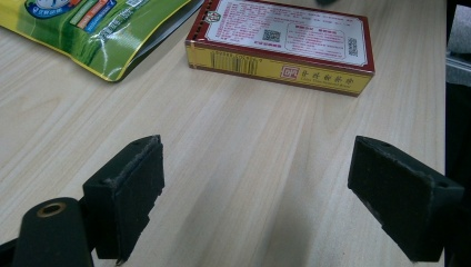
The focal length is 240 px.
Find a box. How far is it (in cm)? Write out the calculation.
Pixel: (294, 46)
Edge pixels: (192, 27), (373, 58)
Apparent span = sqrt((373 - 192)^2 + (58 - 27)^2) = 184 px
Actual span ≈ 11.9 cm
Distance = focal length * actual span / apparent span = 240 * 11.9 / 184 = 15.5 cm
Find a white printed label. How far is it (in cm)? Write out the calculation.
Pixel: (263, 26)
Edge pixels: (218, 18), (364, 43)
Apparent span = sqrt((364 - 218)^2 + (43 - 18)^2) = 148 px
Actual span ≈ 10.0 cm
Distance = focal length * actual span / apparent span = 240 * 10.0 / 148 = 16.2 cm
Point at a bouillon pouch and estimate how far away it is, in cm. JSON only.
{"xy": [104, 31], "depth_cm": 16.5}
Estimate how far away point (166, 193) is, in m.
0.130
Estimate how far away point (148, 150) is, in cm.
7.9
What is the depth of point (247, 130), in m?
0.151
